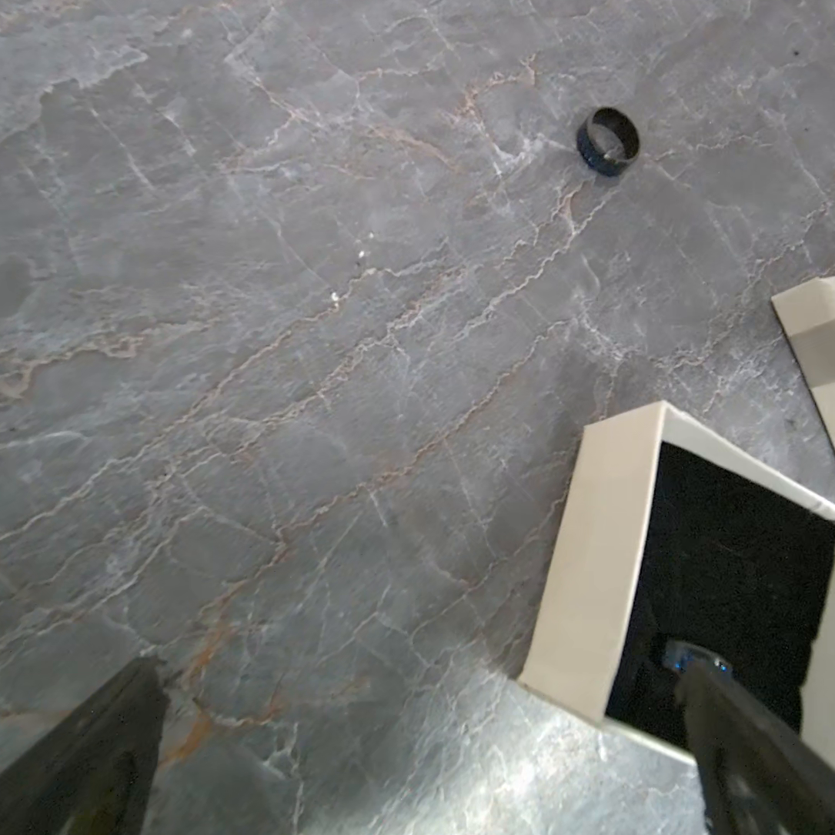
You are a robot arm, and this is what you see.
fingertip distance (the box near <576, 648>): 5 centimetres.
